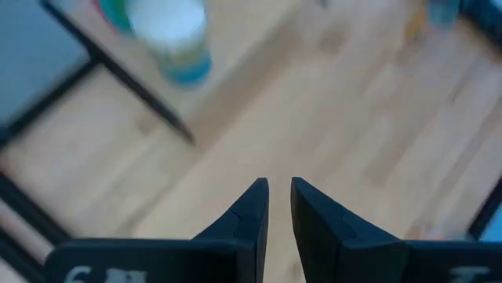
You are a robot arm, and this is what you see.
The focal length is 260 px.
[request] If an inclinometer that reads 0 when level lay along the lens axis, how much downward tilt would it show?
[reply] about 78°
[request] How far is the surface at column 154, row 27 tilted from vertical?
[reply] about 89°
